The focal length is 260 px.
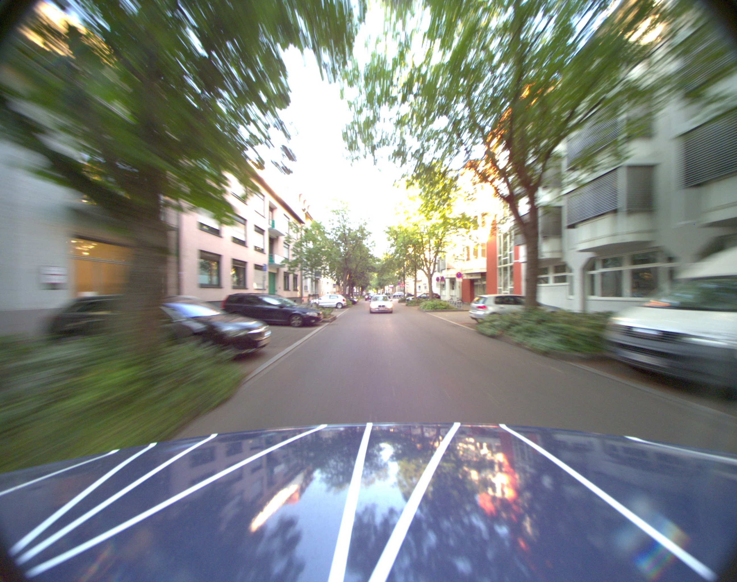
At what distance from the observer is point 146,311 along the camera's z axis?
3084 mm

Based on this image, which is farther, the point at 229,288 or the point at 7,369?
the point at 229,288

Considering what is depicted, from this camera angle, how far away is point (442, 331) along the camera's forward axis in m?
11.4

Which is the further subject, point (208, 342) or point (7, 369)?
point (208, 342)

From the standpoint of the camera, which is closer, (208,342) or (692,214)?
(208,342)

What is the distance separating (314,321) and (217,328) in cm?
623

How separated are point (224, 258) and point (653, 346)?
17.7m

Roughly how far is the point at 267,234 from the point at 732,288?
23.6 metres

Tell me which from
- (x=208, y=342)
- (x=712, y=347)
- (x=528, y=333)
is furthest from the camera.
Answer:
(x=528, y=333)

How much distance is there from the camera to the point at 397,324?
1364cm

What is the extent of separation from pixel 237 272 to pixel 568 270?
2146 centimetres

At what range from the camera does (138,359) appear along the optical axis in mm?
3117

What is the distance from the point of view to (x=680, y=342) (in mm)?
3773

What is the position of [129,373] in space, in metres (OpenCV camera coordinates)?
(-2.74, 0.90, 2.95)

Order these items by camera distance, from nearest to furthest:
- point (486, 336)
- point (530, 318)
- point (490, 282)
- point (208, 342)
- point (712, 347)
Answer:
point (712, 347)
point (208, 342)
point (530, 318)
point (486, 336)
point (490, 282)

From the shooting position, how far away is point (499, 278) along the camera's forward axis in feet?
75.7

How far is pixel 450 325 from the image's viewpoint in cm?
1374

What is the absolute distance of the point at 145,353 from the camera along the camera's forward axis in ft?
10.5

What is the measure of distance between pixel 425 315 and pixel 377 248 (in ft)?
63.1

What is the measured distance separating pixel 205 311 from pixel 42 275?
465 cm

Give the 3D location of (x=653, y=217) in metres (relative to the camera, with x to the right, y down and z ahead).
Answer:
(10.92, -2.94, 9.97)

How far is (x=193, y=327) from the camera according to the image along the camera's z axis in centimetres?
558

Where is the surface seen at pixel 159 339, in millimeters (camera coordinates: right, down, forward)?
(-2756, 600, 3395)
